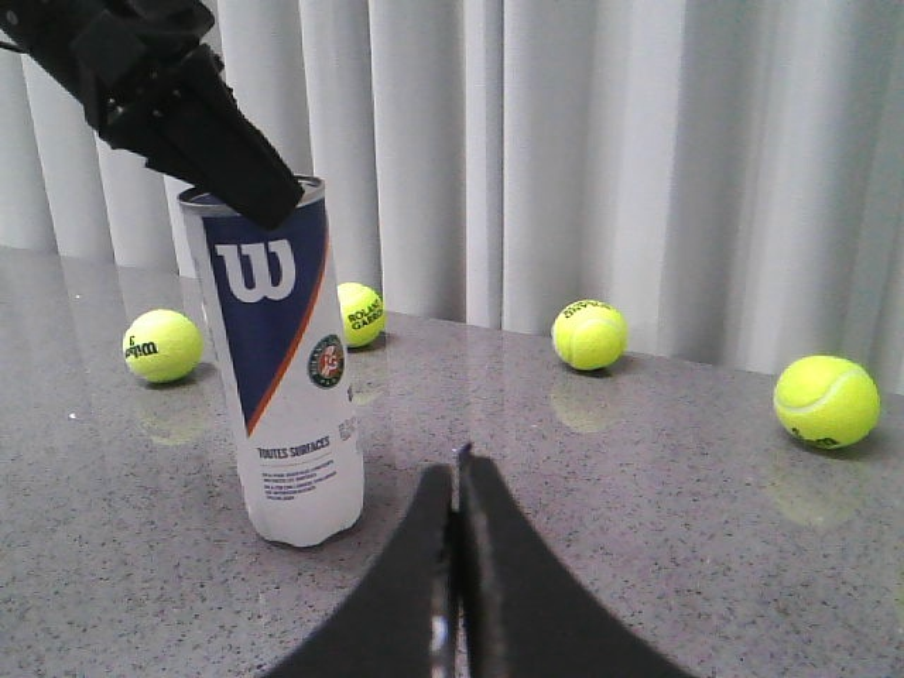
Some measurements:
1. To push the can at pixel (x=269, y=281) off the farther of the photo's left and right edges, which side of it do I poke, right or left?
Left
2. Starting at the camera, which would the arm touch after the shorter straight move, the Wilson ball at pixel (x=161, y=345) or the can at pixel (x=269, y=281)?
The can
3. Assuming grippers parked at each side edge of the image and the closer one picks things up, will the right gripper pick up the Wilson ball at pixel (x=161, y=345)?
No
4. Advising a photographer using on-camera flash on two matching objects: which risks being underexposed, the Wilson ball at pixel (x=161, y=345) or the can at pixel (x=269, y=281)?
The Wilson ball
